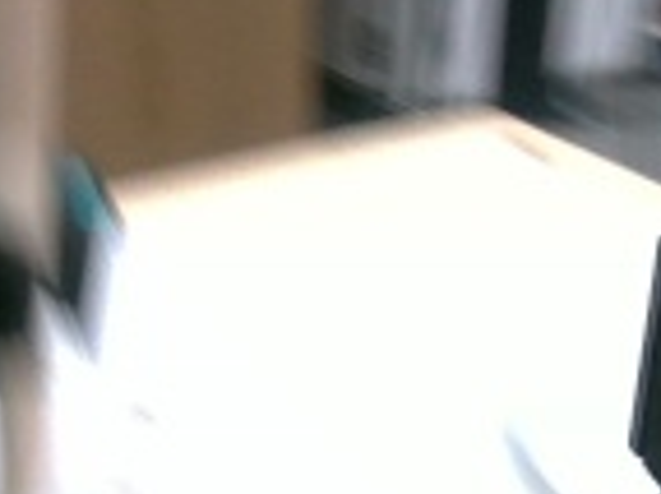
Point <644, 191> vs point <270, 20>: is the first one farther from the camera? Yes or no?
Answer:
No
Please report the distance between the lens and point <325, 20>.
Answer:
About 9 ft
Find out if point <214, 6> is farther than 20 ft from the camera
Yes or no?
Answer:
No
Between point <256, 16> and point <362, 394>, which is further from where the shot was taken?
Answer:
Point <256, 16>
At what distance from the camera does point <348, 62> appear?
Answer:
About 8 ft
